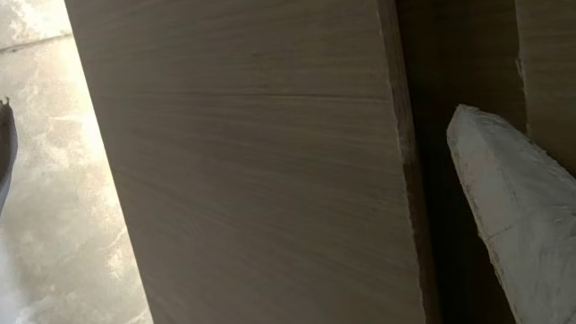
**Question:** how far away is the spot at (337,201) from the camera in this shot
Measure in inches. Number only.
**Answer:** 6

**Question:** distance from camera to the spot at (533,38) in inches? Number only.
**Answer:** 4

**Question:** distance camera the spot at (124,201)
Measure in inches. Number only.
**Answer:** 14

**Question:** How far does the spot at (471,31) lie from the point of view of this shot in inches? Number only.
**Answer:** 5

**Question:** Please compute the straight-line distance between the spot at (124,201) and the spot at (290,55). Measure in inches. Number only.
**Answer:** 9

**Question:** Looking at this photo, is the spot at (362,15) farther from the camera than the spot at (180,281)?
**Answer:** no

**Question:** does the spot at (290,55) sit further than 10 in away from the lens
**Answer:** no

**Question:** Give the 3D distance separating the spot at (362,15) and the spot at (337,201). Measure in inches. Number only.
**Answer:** 2

